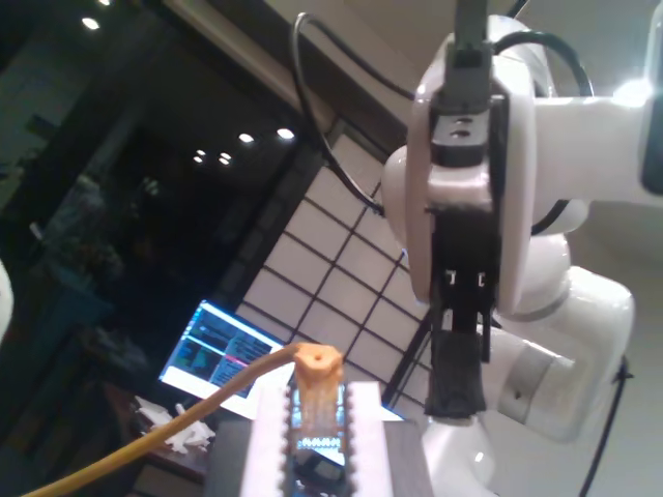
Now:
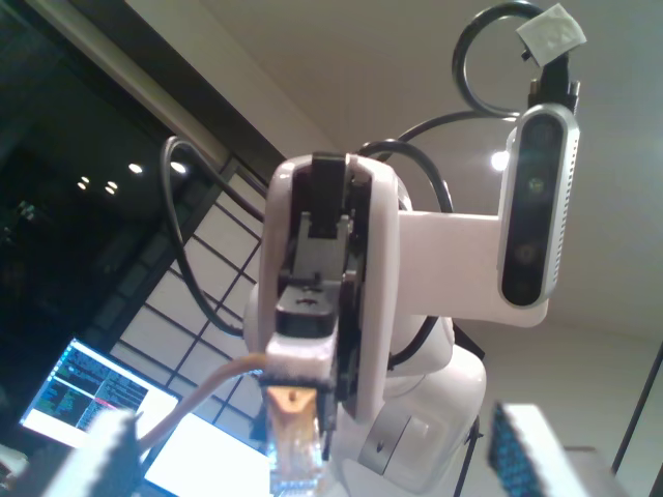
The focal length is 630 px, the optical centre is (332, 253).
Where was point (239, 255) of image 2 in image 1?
[350, 214]
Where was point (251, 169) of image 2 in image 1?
[358, 127]
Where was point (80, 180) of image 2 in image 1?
[196, 154]
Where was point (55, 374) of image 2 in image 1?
[188, 333]
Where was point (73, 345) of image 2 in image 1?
[202, 306]
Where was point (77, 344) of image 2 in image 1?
[206, 305]
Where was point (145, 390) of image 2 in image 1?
[269, 347]
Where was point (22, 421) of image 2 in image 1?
[161, 378]
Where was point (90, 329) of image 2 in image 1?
[216, 293]
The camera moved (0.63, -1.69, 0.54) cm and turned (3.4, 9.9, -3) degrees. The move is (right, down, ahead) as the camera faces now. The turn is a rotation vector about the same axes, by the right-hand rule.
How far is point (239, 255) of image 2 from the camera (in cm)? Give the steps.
In image 1: (350, 214)
Lens distortion: small
Corrected for the turn = (350, 214) rotated by (-3.4, -9.9, 3) degrees = (242, 249)
Shift in y = 249 - 255 = -6 px, too small to triangulate
Depth ≈ 269.2 cm
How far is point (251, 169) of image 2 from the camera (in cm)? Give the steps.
In image 1: (358, 127)
Lens distortion: small
Corrected for the turn = (358, 127) rotated by (-3.4, -9.9, 3) degrees = (255, 163)
Shift in y = 163 - 169 = -6 px, too small to triangulate
Depth ≈ 272.4 cm
